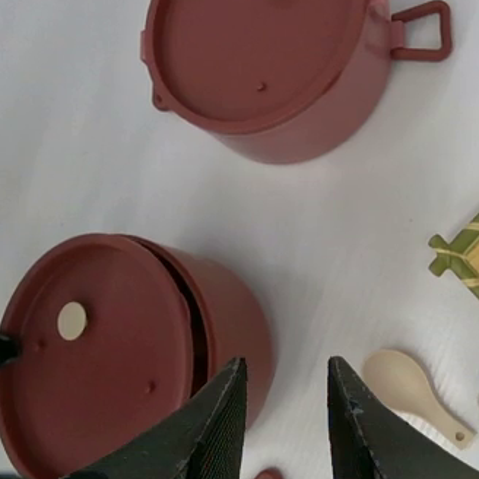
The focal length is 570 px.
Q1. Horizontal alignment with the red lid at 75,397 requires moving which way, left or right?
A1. Left

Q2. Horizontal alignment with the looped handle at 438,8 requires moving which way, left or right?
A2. Right

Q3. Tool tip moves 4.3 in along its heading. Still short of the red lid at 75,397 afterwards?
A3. Nope

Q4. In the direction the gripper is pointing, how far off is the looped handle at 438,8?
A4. ~28.5 cm

